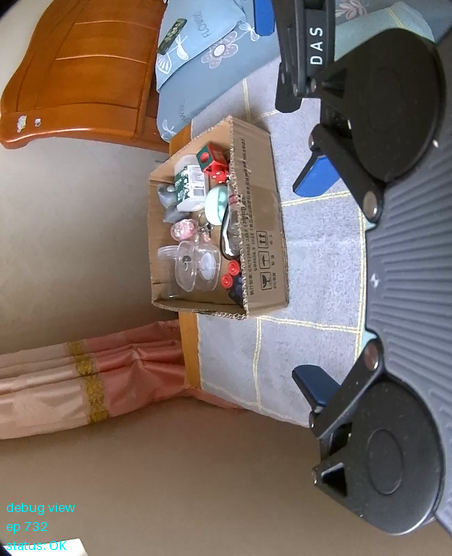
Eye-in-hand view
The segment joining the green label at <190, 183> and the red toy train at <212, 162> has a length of 6.1 cm.
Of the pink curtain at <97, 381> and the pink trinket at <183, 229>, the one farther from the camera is the pink curtain.
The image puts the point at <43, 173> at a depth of 69.5 cm.
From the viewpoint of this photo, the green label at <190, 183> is 37.4 cm away.
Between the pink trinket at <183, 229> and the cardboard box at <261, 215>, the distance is 18.3 cm.
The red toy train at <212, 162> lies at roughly 32.7 cm from the camera.
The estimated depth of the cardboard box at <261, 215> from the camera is 30.1 cm.
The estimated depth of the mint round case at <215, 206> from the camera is 36.4 cm.
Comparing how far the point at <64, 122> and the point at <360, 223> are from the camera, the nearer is the point at <360, 223>.
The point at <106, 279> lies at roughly 90.2 cm from the camera.
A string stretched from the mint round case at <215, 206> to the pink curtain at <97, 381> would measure 52.5 cm.
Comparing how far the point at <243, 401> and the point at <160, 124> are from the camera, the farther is the point at <160, 124>.
